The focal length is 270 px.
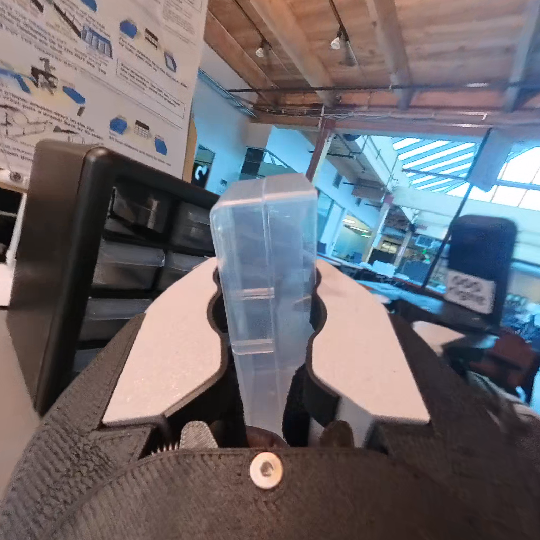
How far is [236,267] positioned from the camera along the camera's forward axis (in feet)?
0.346

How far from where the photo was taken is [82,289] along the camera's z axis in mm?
195

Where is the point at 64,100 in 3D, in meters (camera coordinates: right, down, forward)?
(-0.286, -0.231, 0.391)

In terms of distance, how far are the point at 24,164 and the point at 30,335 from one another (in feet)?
0.851

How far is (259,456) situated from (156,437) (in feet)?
0.083

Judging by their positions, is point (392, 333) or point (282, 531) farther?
point (392, 333)

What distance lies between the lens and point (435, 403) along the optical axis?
0.063m

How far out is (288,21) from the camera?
3.521m

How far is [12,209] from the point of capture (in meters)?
1.356

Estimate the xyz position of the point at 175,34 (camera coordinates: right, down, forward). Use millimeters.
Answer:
(-170, -416, 512)

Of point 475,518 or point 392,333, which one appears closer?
point 475,518

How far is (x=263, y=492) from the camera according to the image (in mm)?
45

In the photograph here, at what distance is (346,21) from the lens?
338.1cm

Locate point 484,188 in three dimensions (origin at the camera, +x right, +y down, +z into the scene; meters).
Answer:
(1.375, -0.507, 1.795)

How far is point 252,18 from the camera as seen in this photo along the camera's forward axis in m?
3.866

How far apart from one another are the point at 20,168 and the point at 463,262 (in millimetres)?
518

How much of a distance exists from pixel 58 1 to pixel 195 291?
1.707ft

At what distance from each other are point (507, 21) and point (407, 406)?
4199 millimetres

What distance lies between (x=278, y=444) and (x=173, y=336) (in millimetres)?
81

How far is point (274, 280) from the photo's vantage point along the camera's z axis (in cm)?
10.8
